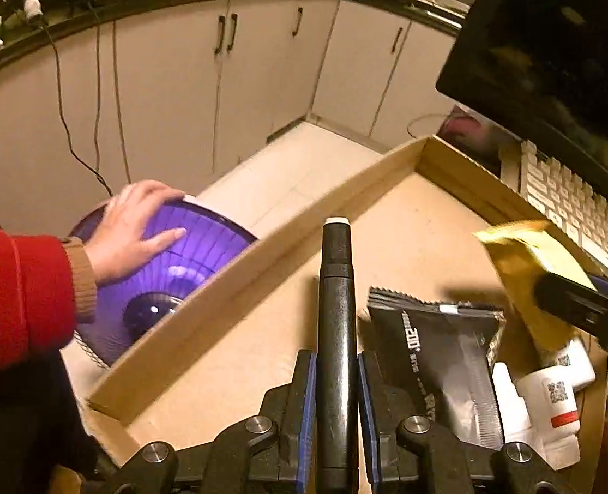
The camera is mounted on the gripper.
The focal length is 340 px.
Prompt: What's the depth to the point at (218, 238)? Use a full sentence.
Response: The range from the camera to the point at (218, 238) is 39.1 centimetres.

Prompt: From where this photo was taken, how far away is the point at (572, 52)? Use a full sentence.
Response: The estimated depth of the point at (572, 52) from the camera is 21.2 centimetres.

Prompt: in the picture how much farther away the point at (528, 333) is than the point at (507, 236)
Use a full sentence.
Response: The distance from the camera to the point at (528, 333) exceeds that to the point at (507, 236) by 3.1 centimetres.

